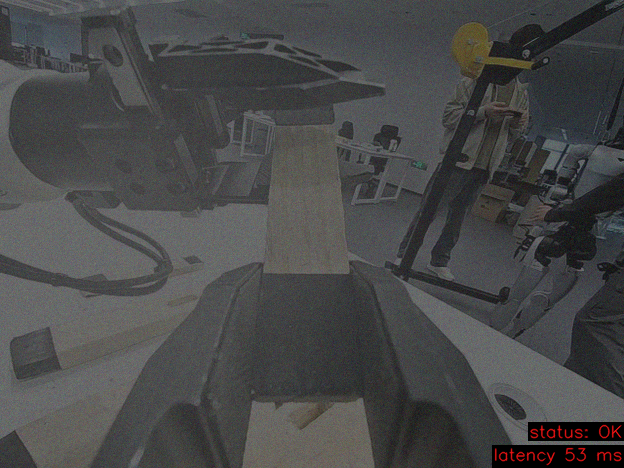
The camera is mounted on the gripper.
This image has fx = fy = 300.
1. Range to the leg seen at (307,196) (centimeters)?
11.3
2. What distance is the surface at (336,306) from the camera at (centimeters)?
8.6
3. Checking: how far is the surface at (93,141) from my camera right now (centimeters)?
11.0
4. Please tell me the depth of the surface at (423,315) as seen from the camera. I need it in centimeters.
6.4
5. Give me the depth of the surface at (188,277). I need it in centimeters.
38.3
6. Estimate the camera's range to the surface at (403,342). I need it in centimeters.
5.7
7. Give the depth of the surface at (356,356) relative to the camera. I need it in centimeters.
7.7
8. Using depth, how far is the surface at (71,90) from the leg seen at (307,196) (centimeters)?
10.6
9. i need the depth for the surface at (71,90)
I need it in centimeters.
11.9
